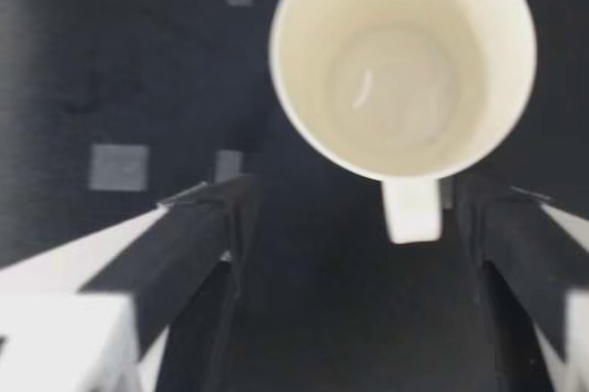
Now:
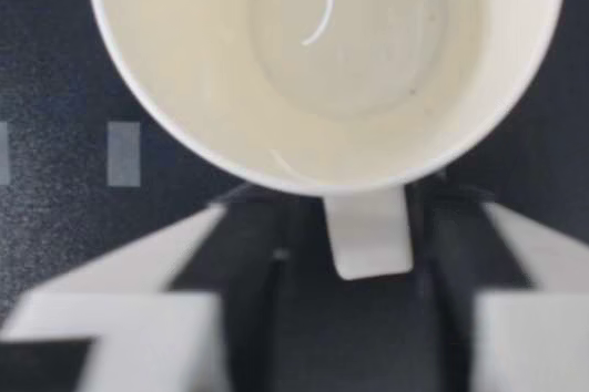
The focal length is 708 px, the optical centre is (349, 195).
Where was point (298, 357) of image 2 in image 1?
[340, 324]
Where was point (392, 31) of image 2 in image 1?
[418, 100]
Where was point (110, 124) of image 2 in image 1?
[220, 152]
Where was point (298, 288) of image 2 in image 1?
[344, 274]
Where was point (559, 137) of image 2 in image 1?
[528, 178]
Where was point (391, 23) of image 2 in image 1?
[418, 95]
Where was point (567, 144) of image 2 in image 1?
[533, 183]
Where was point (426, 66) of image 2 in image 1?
[440, 125]
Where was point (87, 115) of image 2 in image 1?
[205, 145]
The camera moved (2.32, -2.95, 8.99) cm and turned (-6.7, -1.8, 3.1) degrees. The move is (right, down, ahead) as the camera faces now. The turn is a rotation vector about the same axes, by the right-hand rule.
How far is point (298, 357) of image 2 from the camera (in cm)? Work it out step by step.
Same point in image 1: (340, 324)
Lens distortion: small
Corrected for the turn = (340, 324) rotated by (6.7, 1.8, -3.1) degrees = (367, 240)
Disparity in y = 240 − 357 = -117 px
Pixels from centre = 240 − 195 = 45 px
Depth = (focal length × move down − pixels from centre × move ahead) ÷ disparity = (708 × (-2.95) − 45 × 8.99) ÷ (-117) = (-2088.6 − 404.55) ÷ (-117) = -2493.15 ÷ (-117) = 21.3 cm
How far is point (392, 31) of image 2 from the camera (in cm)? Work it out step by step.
Same point in image 1: (418, 100)
Lens distortion: small
Corrected for the turn = (418, 100) rotated by (6.7, 1.8, -3.1) degrees = (435, 9)
Disparity in x = 435 − 392 = 43 px
Pixels from centre = 435 − 349 = 86 px
Depth = (focal length × move right − pixels from centre × move ahead) ÷ disparity = (708 × 2.32 − 86 × 8.99) ÷ 43 = (1642.56 − 773.14) ÷ 43 = 869.42 ÷ 43 = 20.2 cm
